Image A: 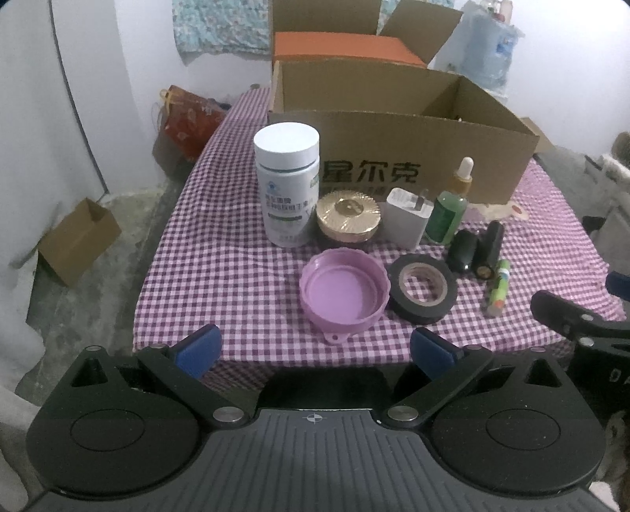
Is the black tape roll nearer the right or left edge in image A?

Right.

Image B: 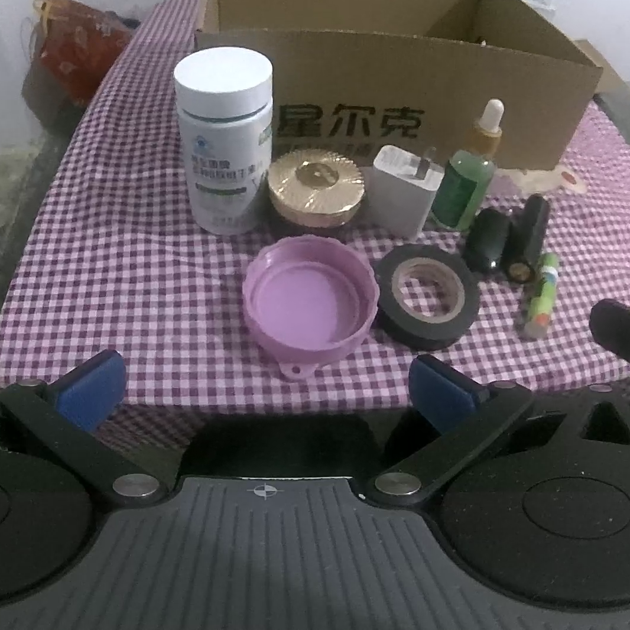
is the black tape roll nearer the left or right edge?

Right.

